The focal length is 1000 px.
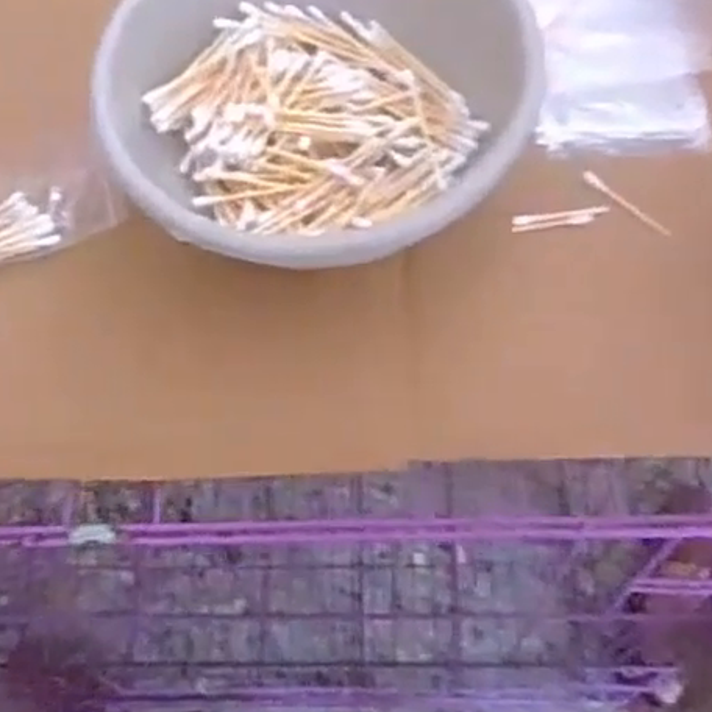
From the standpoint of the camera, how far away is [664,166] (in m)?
0.47

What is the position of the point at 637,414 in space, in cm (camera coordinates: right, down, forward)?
(14.0, 2.9, 50.6)

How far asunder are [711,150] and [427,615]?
613mm

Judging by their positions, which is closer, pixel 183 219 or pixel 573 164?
pixel 183 219

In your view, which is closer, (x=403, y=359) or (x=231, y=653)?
(x=403, y=359)

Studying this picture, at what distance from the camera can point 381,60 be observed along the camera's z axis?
1.625ft

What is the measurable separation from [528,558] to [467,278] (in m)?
0.51

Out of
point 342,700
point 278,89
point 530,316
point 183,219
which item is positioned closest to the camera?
point 183,219

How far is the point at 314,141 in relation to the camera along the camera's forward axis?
47.1cm

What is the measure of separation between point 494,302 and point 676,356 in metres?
0.10

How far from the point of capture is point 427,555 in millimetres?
982

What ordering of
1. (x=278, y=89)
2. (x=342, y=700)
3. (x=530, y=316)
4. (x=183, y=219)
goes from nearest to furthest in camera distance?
(x=183, y=219)
(x=278, y=89)
(x=530, y=316)
(x=342, y=700)

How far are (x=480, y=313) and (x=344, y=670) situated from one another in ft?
1.72

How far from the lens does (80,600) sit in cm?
93.3

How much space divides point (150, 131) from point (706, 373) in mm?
288

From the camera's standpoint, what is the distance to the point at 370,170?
46.4 cm

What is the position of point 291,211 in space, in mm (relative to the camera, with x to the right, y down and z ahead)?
(-30, -66, 455)

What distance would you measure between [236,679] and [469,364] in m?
0.51

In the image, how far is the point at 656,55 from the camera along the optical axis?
49.9 centimetres

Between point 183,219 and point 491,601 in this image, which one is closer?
point 183,219

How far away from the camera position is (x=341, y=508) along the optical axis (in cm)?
101.3

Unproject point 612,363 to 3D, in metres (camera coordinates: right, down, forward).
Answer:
(0.129, 0.004, 0.508)

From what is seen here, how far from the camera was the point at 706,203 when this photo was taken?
1.552 feet
